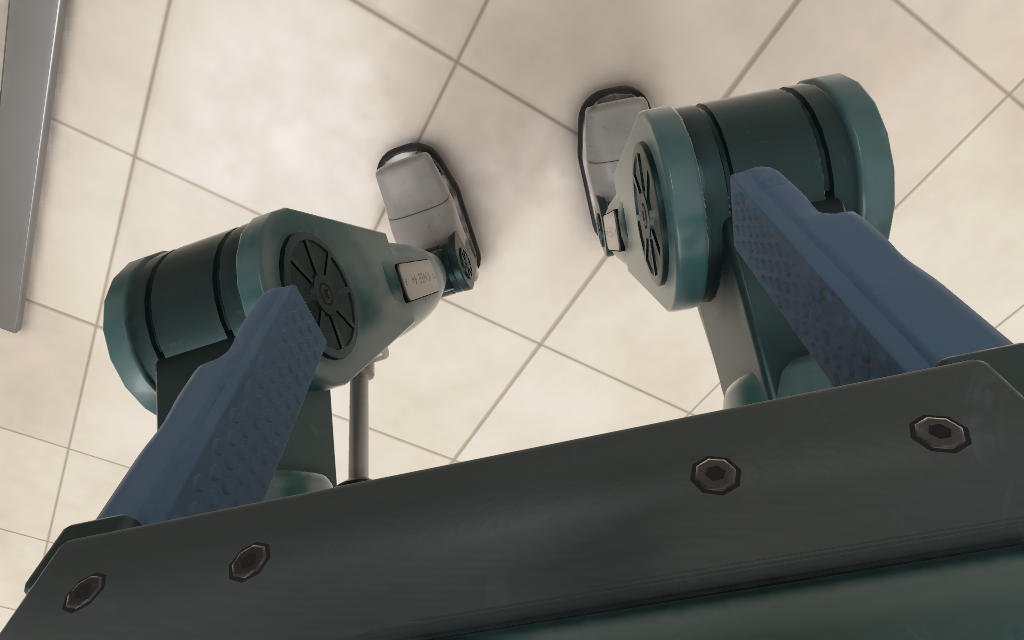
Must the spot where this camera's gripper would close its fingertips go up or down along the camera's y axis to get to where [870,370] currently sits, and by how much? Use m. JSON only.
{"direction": "down", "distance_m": 0.022}

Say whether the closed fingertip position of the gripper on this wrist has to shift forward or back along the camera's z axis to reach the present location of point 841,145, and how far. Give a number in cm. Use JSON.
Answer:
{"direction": "forward", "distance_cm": 9.9}

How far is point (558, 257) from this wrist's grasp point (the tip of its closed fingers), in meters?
0.690

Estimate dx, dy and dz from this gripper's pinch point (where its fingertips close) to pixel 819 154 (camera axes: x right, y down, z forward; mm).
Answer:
(131, -56, 100)

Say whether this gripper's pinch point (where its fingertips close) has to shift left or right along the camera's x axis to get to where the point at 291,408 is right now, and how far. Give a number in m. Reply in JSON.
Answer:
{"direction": "left", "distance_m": 0.051}

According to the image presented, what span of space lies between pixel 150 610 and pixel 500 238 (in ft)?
2.520

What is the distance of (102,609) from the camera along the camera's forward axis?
6.5cm

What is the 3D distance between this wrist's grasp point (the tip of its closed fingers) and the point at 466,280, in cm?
55.9

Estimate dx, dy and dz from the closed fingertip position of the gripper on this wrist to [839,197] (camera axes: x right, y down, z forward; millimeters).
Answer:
(140, -38, 101)

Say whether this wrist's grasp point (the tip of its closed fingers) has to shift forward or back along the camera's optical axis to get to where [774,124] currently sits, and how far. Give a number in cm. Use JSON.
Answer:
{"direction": "forward", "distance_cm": 10.7}

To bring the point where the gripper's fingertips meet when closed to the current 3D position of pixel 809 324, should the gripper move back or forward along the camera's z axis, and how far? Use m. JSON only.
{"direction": "back", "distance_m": 0.042}

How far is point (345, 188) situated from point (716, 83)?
0.480 metres

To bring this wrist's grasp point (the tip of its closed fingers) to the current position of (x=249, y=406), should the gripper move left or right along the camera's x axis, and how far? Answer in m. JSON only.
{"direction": "left", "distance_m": 0.054}

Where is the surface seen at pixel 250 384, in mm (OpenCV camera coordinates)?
(-55, 13, 123)

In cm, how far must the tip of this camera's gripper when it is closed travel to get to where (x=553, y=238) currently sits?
67.6

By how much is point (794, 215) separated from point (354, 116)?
27.24 inches

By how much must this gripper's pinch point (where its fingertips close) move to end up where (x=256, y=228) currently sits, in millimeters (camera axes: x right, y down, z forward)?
(-128, -32, 145)

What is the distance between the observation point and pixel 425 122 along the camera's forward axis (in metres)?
0.726

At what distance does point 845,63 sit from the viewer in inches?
27.39

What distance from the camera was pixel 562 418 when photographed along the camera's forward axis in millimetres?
1011
